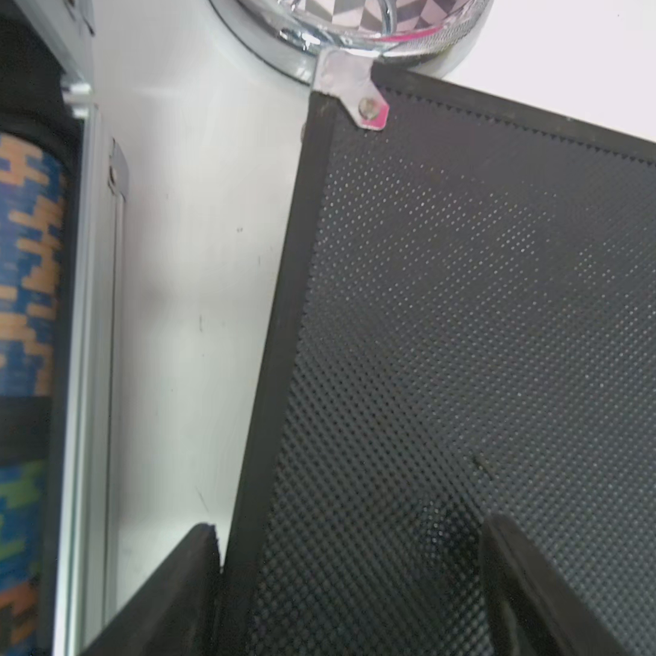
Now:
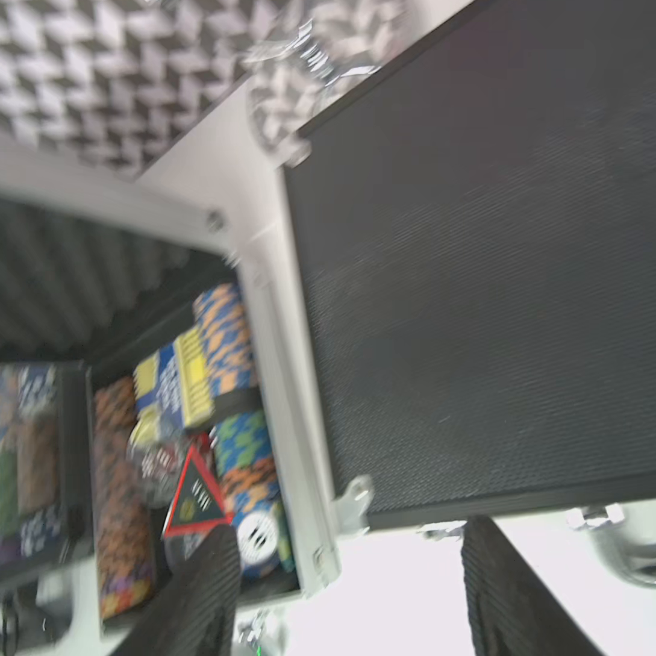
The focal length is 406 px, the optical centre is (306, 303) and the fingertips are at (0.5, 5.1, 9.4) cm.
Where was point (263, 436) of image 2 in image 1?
[35, 531]
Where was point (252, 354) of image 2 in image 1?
[61, 326]
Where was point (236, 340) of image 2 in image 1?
[27, 279]
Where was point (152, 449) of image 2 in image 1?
out of view
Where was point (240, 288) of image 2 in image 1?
[78, 169]
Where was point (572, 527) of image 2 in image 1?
out of view
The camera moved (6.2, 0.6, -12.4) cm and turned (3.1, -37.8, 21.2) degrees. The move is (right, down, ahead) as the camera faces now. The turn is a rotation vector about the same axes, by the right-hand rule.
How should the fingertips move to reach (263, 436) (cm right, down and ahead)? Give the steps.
Match in image 1: (35, 531)
Lens distortion: small
Without the rotation = (35, 531) rotated by (-3.1, 37.8, -21.2) degrees = (418, 561)
Parallax in x = 418 − 263 = 155 px
Pixels from centre = 418 − 306 = 112 px
Depth = (focal length × move right − pixels from centre × move ahead) / parallax = (406 × 6.2 − 112 × (-12.4)) / 155 = (2517.2 − (-1388.8)) / 155 = 3906 / 155 = 25.2 cm
Right of the camera ≈ -2.7 cm
Down from the camera ≈ 7.7 cm
Offset = (right, down, depth) − fingertips = (-2.7, 7.7, 25.2) − (0.5, 5.1, 9.4) = (-3.2, 2.6, 15.8) cm
Between the fingers? no
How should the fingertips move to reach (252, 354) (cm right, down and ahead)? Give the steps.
Match in image 1: (61, 326)
Lens distortion: small
Without the rotation = (61, 326) rotated by (-3.1, 37.8, -21.2) degrees = (373, 374)
Parallax in x = 373 − 252 = 121 px
Pixels from centre = 373 − 306 = 67 px
Depth = (focal length × move right − pixels from centre × move ahead) / parallax = (406 × 6.2 − 67 × (-12.4)) / 121 = (2517.2 − (-830.8)) / 121 = 3348 / 121 = 27.7 cm
Right of the camera ≈ -3.7 cm
Down from the camera ≈ 3.3 cm
Offset = (right, down, depth) − fingertips = (-3.7, 3.3, 27.7) − (0.5, 5.1, 9.4) = (-4.2, -1.8, 18.3) cm
Between the fingers? no
